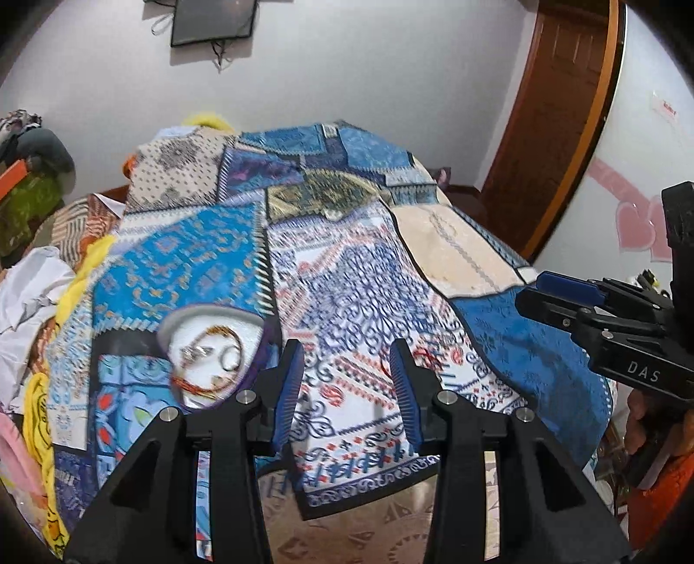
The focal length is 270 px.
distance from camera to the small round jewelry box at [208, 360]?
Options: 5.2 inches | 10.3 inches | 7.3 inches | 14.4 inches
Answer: 7.3 inches
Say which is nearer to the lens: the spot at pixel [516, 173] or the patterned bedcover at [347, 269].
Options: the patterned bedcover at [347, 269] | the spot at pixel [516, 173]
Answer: the patterned bedcover at [347, 269]
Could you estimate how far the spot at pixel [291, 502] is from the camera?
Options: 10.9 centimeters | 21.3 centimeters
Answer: 10.9 centimeters
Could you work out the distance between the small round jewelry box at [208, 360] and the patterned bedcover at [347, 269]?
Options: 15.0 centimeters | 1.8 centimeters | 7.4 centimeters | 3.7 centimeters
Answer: 15.0 centimeters
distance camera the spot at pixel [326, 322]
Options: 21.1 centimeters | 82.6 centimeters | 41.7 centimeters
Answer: 21.1 centimeters
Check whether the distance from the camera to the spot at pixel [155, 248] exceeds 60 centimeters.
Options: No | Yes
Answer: No
